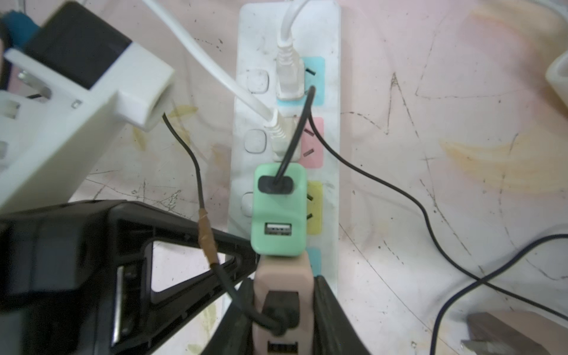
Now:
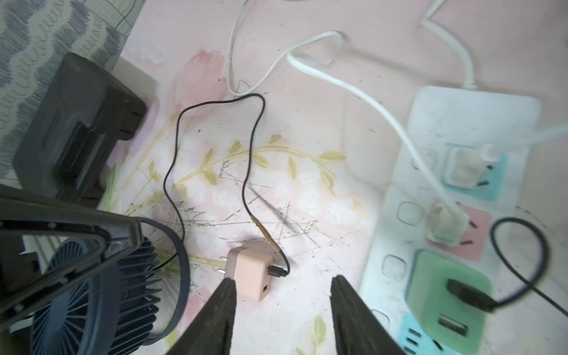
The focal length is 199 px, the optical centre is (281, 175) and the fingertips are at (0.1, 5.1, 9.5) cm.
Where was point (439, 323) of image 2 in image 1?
[267, 233]
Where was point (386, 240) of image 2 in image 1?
[239, 178]
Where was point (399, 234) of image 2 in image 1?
[250, 167]
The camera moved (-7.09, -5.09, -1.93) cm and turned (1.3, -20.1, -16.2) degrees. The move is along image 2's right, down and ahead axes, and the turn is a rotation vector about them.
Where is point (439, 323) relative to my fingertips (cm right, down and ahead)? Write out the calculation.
Same point in image 1: (267, 233)
Lens distortion: small
Without the rotation = (267, 233) rotated by (-1.3, 20.1, 16.2) degrees = (320, 243)
Shift in x = 320 − 439 = -119 px
Pixels from centre = 320 − 281 = 39 px
Depth = (focal length × move right − pixels from centre × move ahead) / shift = (199 × (-7.09) − 39 × (-1.93)) / (-119) = (-1410.91 − (-75.27)) / (-119) = -1335.64 / (-119) = 11.2 cm
Right of the camera ≈ 8.9 cm
Down from the camera ≈ 7.8 cm
Offset = (right, down, depth) − fingertips = (8.9, 7.8, 11.2) − (0.1, 5.1, 9.5) = (8.8, 2.7, 1.7) cm
Between the fingers? no
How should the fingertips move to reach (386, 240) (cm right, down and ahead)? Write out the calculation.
Same point in image 1: (239, 178)
Lens distortion: small
Without the rotation = (239, 178) rotated by (-1.3, 20.1, 16.2) degrees = (309, 181)
Shift in x = 309 − 386 = -77 px
Pixels from centre = 309 − 281 = 28 px
Depth = (focal length × move right − pixels from centre × move ahead) / shift = (199 × (-7.09) − 28 × (-1.93)) / (-77) = (-1410.91 − (-54.04)) / (-77) = -1356.87 / (-77) = 17.6 cm
Right of the camera ≈ 9.3 cm
Down from the camera ≈ 5.4 cm
Offset = (right, down, depth) − fingertips = (9.3, 5.4, 17.6) − (0.1, 5.1, 9.5) = (9.2, 0.3, 8.1) cm
Between the fingers? no
